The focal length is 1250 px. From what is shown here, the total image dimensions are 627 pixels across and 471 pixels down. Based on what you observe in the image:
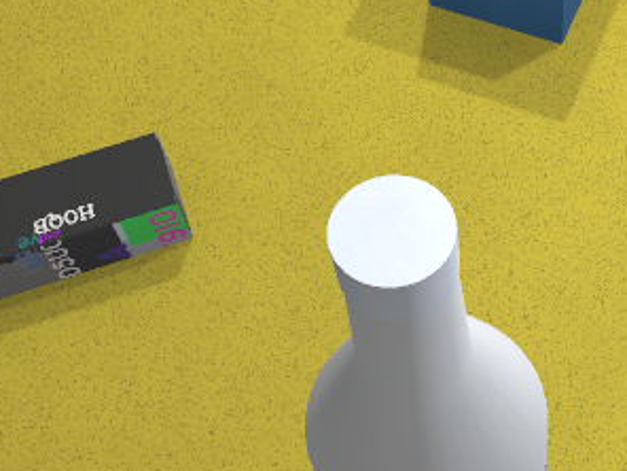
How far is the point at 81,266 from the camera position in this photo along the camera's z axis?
0.65 metres

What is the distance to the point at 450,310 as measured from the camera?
306 millimetres

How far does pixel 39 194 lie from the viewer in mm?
640

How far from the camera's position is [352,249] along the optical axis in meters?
0.29

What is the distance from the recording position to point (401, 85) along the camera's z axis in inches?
27.00

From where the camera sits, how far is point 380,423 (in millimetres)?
345

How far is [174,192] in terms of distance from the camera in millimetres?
636

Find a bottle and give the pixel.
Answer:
(428,433)
